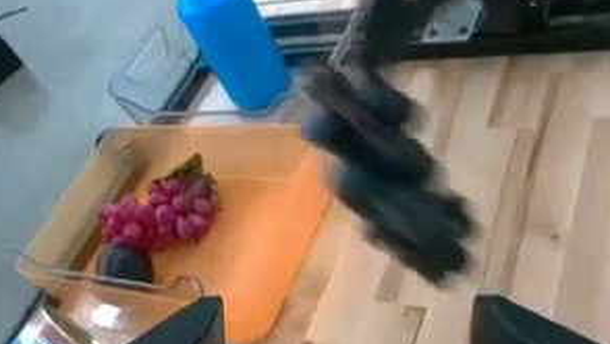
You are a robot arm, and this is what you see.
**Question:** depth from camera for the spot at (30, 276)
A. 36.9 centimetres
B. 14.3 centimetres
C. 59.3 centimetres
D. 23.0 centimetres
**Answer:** C

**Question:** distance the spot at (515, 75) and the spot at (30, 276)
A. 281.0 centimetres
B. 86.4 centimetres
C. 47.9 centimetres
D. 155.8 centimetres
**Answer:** C

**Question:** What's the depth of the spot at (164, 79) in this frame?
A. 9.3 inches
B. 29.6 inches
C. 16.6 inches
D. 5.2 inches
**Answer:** B

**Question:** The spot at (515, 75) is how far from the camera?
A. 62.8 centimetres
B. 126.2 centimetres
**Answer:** A

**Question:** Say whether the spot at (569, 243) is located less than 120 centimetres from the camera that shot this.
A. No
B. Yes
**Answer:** B

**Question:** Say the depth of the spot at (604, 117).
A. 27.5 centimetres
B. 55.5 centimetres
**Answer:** B

